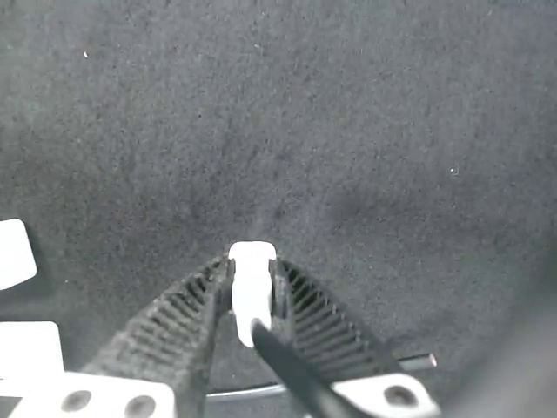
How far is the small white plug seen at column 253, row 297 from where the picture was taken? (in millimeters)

117

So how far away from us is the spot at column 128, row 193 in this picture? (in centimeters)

18.7

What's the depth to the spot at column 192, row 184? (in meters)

0.184

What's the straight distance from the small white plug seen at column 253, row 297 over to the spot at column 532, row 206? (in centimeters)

13.6

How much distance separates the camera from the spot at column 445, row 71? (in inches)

6.6

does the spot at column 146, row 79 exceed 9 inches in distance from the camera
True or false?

false

